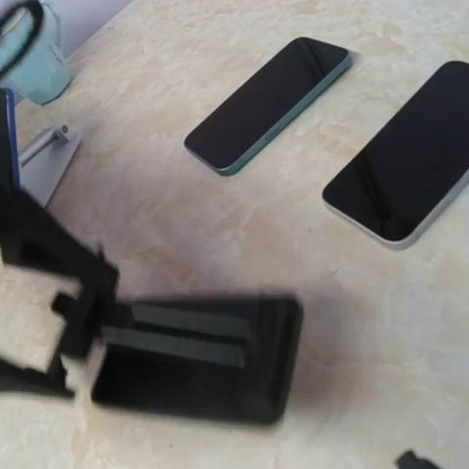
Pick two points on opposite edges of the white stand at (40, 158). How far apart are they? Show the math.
Actual size ~ 4.8 cm
Edge pixels: (23, 149), (64, 171)
Size in the image = sqrt((64 - 23)**2 + (171 - 149)**2) = 47 px
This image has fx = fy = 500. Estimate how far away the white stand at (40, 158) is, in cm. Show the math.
Distance = focal length * actual size / size in the image = 500 * 4.8 / 47 = 51.1 cm
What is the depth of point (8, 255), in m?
0.303
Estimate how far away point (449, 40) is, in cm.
33.6
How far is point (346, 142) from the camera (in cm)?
33.5
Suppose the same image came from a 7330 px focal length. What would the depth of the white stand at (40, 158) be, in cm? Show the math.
Distance = focal length * actual size / size in the image = 7330 * 4.8 / 47 = 748.6 cm
